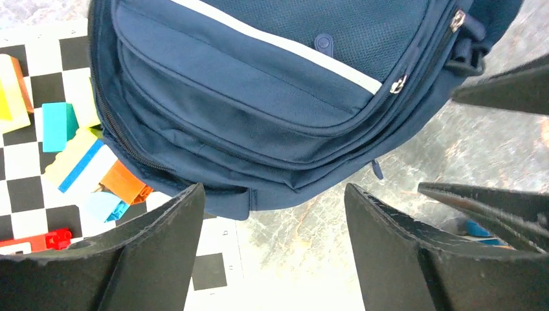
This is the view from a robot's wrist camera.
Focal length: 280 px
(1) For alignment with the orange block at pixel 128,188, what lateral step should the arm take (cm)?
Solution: left 14.4 cm
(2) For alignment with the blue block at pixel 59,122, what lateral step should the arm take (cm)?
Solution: left 22.0 cm
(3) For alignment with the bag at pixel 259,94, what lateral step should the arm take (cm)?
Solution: left 1.1 cm
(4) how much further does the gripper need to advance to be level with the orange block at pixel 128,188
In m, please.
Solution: ~0.069 m
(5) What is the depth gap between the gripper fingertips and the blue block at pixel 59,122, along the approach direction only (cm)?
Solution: ~12.6 cm
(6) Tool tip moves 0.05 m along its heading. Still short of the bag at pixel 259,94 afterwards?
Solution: yep
